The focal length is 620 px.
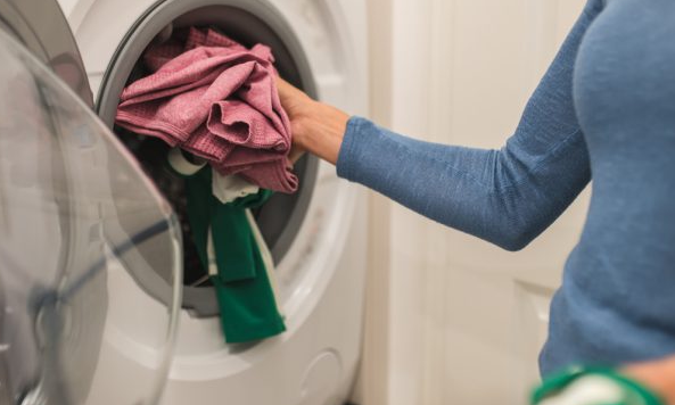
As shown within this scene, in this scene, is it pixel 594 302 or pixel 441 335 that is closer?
pixel 594 302

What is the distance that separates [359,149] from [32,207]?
349 mm

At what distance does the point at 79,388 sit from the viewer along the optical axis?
0.52 m

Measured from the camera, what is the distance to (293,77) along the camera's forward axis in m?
0.87

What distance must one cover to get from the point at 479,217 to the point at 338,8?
403mm

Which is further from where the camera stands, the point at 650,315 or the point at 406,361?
the point at 406,361

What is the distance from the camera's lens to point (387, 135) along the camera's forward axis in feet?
2.35

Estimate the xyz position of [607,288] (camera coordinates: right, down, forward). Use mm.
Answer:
(213, 68, 503)

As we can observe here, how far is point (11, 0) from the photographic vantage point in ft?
1.71

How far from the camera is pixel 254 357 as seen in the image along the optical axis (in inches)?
33.8

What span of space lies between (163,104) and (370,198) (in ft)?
1.73

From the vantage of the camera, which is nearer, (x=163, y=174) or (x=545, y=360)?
(x=545, y=360)

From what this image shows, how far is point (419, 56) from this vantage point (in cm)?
109

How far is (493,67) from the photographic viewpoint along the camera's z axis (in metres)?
1.02

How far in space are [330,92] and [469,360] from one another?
58 centimetres

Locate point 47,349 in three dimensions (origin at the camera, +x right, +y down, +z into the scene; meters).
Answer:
(-0.26, 0.13, 0.54)

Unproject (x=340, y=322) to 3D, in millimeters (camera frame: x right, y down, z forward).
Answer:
(5, 201, 1042)

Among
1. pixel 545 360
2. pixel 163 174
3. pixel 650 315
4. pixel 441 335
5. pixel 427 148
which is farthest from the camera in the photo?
pixel 441 335

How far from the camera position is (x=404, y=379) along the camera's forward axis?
48.4 inches

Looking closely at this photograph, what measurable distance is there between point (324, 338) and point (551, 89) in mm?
555

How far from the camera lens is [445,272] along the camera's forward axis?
1.16 meters

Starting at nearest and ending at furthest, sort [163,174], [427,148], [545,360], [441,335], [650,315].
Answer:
[650,315] < [545,360] < [427,148] < [163,174] < [441,335]

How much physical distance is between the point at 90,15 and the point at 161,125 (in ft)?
0.42
